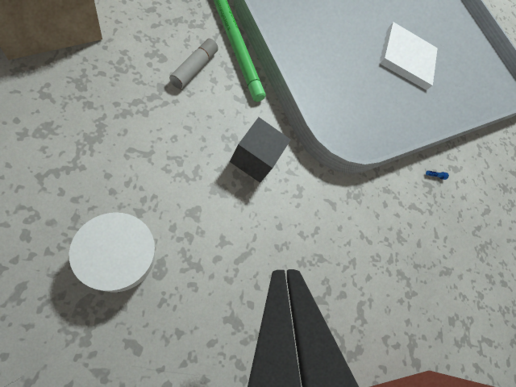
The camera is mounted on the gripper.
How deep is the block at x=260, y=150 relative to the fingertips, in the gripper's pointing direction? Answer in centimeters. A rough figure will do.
About 8 cm

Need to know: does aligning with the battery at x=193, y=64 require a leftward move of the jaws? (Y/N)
Y

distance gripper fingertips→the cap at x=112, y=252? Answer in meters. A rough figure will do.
About 0.08 m

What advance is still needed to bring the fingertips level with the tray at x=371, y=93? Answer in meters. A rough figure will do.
About 0.17 m

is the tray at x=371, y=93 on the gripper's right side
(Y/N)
Y

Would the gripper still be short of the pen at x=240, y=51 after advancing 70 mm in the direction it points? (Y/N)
Y

